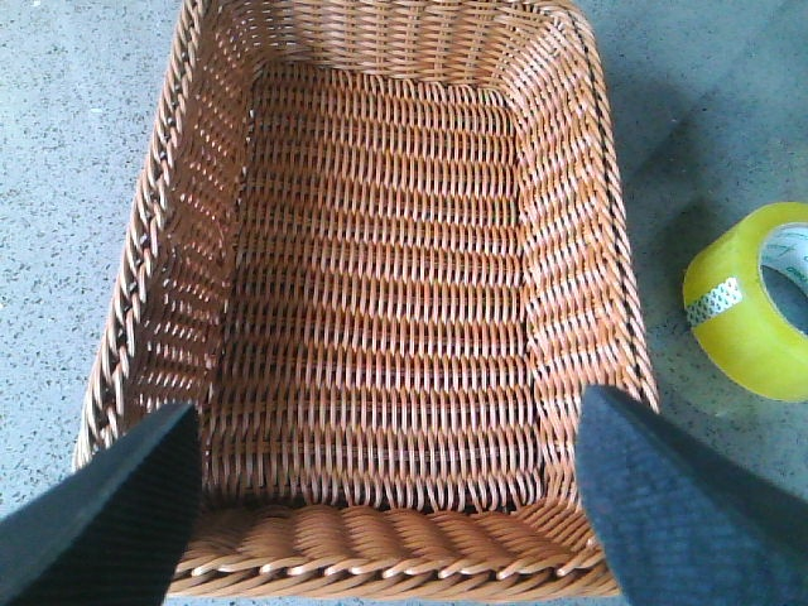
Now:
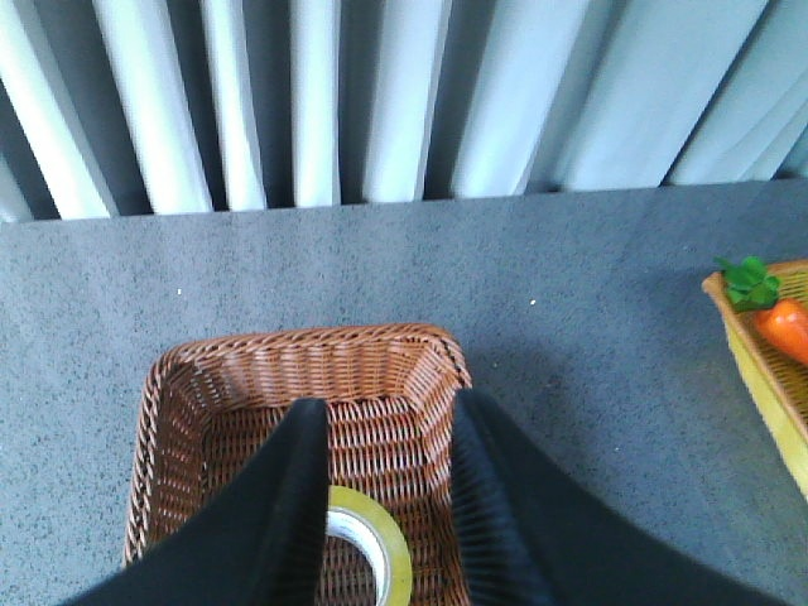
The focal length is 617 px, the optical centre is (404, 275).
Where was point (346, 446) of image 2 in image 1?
[423, 129]
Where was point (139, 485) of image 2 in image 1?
[174, 85]
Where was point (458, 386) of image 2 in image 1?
[584, 75]
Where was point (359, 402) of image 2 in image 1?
[444, 85]
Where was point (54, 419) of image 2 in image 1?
[75, 32]
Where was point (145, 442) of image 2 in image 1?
[186, 41]
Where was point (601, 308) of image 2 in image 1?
[750, 53]
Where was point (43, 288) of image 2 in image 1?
out of view
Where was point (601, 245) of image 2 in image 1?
out of view
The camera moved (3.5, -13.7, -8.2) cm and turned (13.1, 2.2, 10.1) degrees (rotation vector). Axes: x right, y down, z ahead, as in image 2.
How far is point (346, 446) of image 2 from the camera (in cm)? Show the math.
In image 1: (423, 129)
Lens distortion: small
Corrected for the turn = (423, 129) rotated by (-13.1, -2.2, -10.1) degrees = (386, 273)
Shift in y = 273 - 446 = -173 px
Pixels from centre = 273 - 275 = -2 px
Depth = (focal length * move down - pixels from centre * move ahead) / shift = (617 * (-13.7) - (-2) * (-8.2)) / (-173) = (-8452.9 - 16.4) / (-173) = -8469.3 / (-173) = 49.0 cm
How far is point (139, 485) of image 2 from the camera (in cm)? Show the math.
In image 1: (174, 85)
Lens distortion: small
Corrected for the turn = (174, 85) rotated by (-13.1, -2.2, -10.1) degrees = (138, 273)
Shift in y = 273 - 485 = -212 px
Pixels from centre = 273 - 275 = -2 px
Depth = (focal length * move down - pixels from centre * move ahead) / shift = (617 * (-13.7) - (-2) * (-8.2)) / (-212) = (-8452.9 - 16.4) / (-212) = -8469.3 / (-212) = 39.9 cm
